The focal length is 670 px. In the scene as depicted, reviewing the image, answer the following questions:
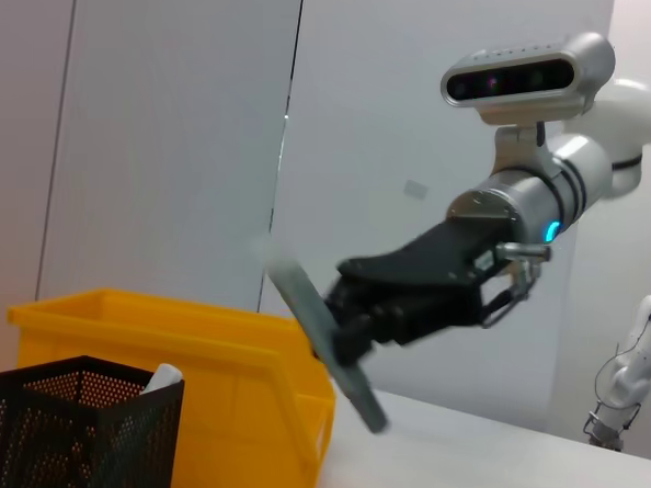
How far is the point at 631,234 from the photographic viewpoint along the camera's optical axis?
237.5 cm

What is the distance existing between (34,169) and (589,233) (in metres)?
2.211

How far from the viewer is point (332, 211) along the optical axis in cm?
92.2

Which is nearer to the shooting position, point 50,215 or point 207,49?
point 50,215

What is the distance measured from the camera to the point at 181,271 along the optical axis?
77.2 centimetres

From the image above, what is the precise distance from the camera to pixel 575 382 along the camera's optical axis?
7.955 ft

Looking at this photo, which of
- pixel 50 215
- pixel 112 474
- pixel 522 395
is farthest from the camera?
pixel 522 395

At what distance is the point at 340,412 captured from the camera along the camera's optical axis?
739 mm

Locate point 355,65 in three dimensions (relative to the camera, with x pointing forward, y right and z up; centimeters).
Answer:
(91.2, 4.1, 24.4)

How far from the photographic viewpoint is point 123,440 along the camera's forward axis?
1.083ft

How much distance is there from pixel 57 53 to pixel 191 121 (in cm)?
19.9

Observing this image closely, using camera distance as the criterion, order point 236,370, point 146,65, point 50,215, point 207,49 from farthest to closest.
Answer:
point 207,49
point 146,65
point 50,215
point 236,370

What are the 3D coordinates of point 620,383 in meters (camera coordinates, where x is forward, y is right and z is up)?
(1.894, 0.830, -0.392)

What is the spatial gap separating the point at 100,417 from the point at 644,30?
96.66 inches

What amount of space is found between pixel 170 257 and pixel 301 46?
1.229 ft

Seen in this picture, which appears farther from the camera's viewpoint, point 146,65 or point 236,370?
point 146,65

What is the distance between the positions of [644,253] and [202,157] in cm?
203.2

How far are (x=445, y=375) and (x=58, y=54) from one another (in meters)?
0.588

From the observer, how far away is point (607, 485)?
25.24 inches

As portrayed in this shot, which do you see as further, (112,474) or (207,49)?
(207,49)

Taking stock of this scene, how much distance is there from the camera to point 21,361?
452mm

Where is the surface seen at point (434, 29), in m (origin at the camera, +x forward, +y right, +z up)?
(0.878, 0.143, 0.281)

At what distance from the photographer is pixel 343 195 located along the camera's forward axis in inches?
36.13
